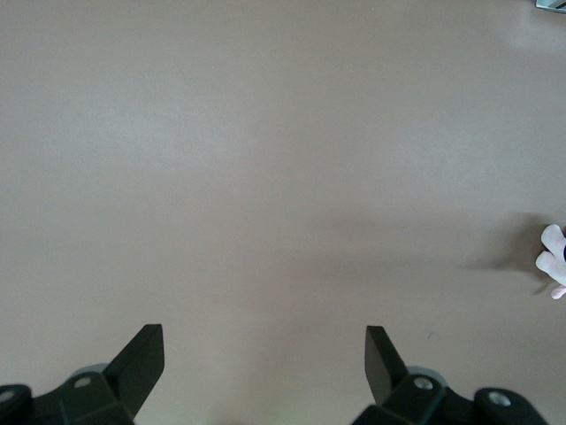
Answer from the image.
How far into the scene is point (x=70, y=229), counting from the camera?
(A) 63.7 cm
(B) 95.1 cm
(A)
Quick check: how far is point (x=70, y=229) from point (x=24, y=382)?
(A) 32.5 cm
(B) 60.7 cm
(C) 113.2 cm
(A)
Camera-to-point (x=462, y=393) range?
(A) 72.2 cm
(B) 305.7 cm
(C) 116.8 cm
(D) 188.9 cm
(A)
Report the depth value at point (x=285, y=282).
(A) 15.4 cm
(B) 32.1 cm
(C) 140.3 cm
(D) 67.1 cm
(D)
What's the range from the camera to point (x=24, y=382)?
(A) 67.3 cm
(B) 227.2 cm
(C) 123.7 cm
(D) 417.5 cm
(A)
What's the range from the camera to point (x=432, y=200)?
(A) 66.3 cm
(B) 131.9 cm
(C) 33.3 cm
(A)
